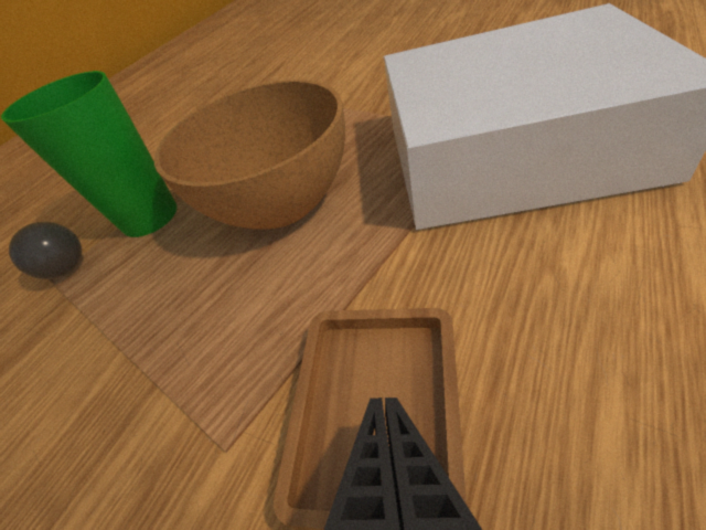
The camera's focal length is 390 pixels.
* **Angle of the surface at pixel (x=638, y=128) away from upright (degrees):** 0
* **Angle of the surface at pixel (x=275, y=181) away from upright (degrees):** 5
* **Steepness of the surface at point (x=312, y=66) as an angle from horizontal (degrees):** 0
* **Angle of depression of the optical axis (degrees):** 47
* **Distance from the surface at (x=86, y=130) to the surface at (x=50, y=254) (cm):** 9.3
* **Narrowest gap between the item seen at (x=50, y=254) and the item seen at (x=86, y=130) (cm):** 2.3
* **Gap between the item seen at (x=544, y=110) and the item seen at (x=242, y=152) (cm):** 3.3
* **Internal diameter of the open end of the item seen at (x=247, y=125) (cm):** 12.2
